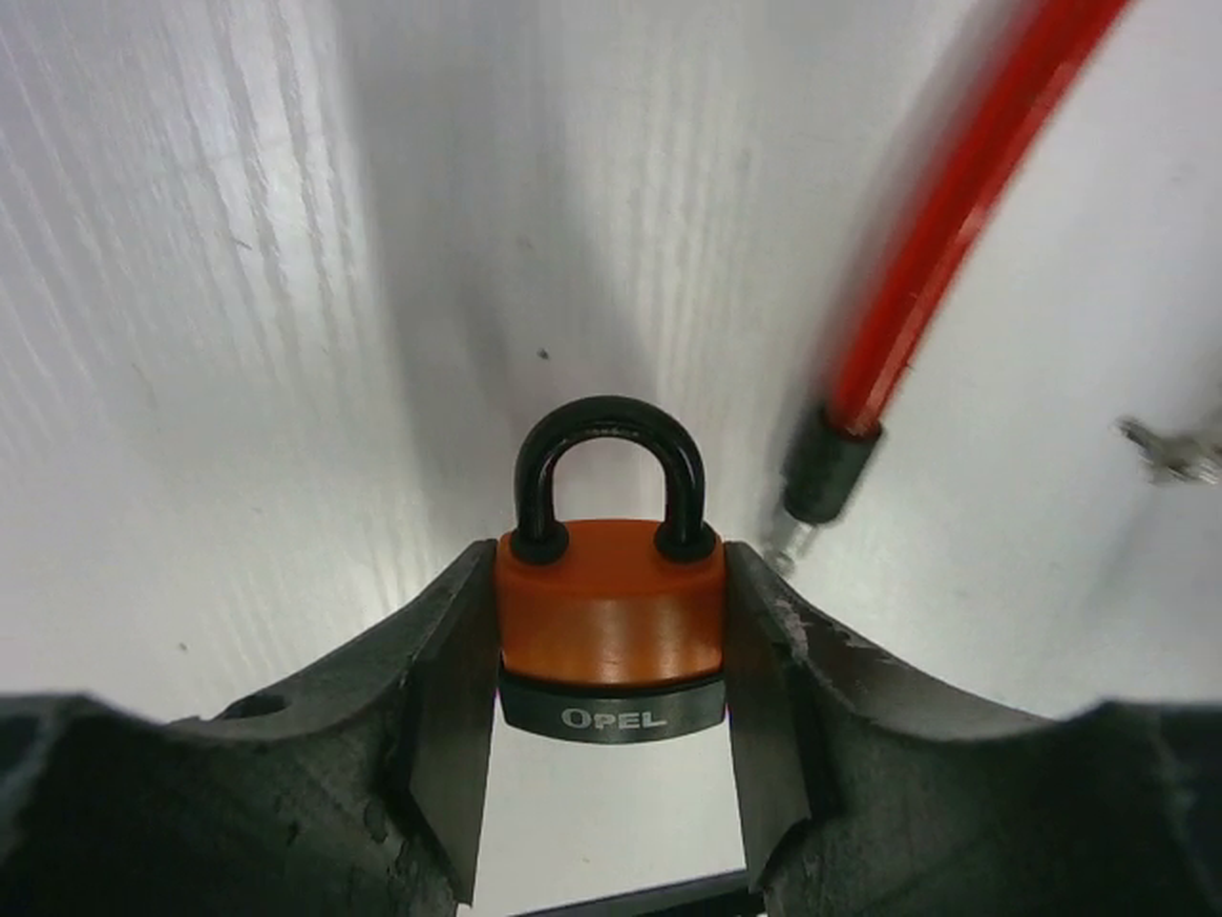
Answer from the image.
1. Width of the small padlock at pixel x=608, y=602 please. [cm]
4 centimeters.
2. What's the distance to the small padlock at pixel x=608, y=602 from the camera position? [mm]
122 millimeters.
